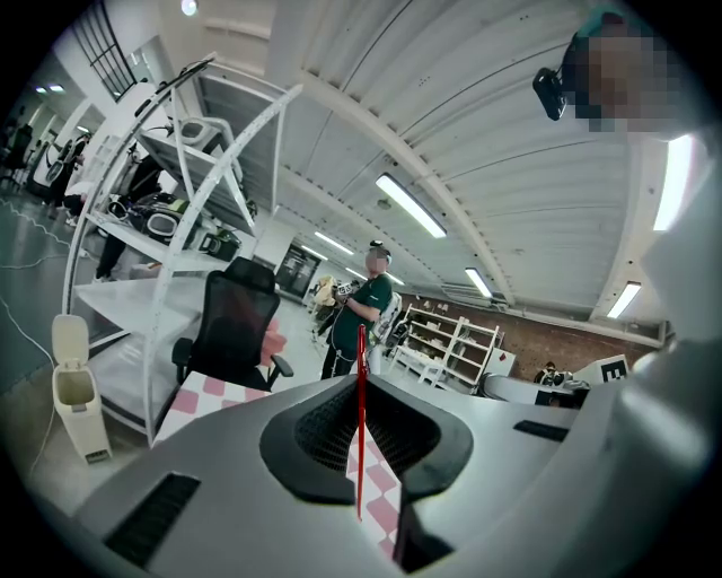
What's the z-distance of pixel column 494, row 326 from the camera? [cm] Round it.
The camera is 364 centimeters from pixel column 494, row 326.
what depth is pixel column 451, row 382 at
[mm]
Approximately 3924 millimeters.
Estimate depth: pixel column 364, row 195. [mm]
About 2797 millimeters.
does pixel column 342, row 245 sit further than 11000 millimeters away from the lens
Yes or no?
no
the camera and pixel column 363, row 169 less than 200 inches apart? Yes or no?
yes
